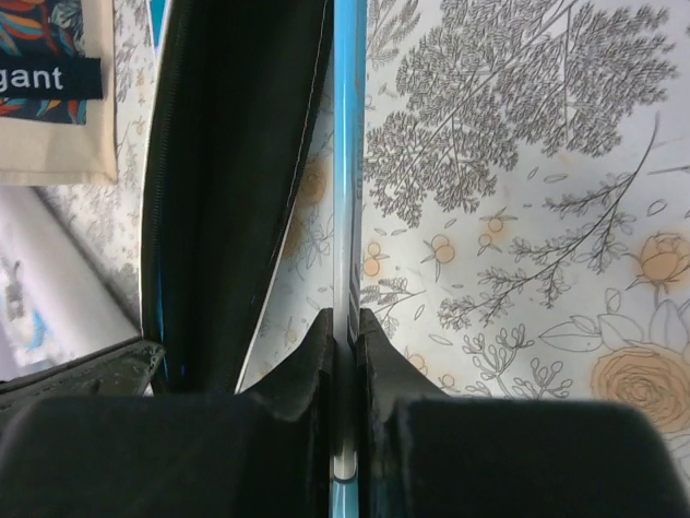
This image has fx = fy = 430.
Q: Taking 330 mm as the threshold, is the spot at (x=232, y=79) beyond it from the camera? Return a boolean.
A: False
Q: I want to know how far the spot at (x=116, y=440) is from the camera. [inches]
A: 1.2 in.
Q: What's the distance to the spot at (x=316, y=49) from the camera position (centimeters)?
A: 22.5 cm.
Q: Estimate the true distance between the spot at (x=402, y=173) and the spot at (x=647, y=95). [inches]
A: 4.3 in.
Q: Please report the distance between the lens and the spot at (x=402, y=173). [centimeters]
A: 22.8 cm.
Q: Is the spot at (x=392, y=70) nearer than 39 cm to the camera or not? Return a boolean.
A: True
